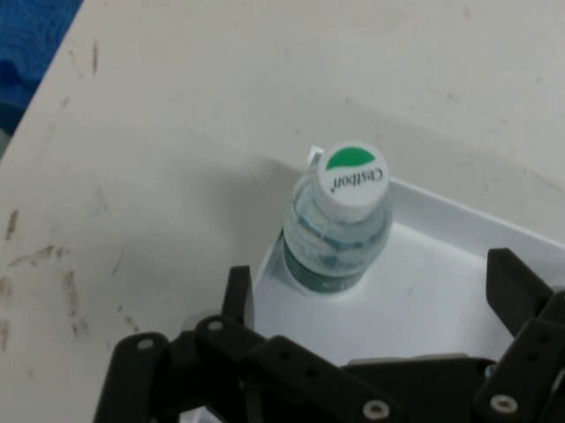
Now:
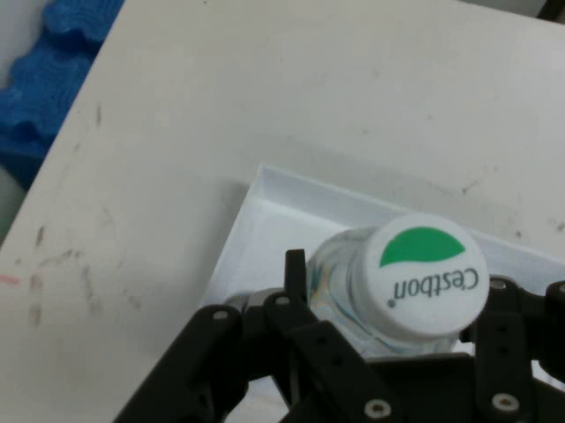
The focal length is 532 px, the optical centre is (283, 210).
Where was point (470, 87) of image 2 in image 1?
out of view
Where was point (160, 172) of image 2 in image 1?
[173, 143]
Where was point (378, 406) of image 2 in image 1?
on the gripper
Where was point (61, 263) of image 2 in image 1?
[37, 263]
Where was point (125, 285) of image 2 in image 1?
[122, 301]
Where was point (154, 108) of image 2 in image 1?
[169, 52]
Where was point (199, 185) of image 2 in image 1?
[226, 165]
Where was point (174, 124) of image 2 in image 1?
[195, 76]
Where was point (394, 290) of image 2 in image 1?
moved
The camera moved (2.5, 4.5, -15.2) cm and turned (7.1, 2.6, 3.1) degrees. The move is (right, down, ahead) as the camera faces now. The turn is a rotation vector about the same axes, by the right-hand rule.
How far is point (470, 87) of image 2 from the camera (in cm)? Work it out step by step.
Match in image 1: out of view, so can't triangulate
Depth ≈ 62.3 cm
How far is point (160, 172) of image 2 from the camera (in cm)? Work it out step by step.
Match in image 1: (173, 143)
Lens distortion: small
Without the rotation = (173, 143) rotated by (-7.1, -2.6, -3.1) degrees = (147, 216)
Disparity in y = 216 - 172 = 44 px
Pixels from centre = 216 - 210 = 6 px
Depth = (focal length * move down - pixels from centre * move ahead) / disparity = (532 * 4.5 - 6 * (-15.2)) / 44 = (2394 - (-91.2)) / 44 = 2485.2 / 44 = 56.5 cm
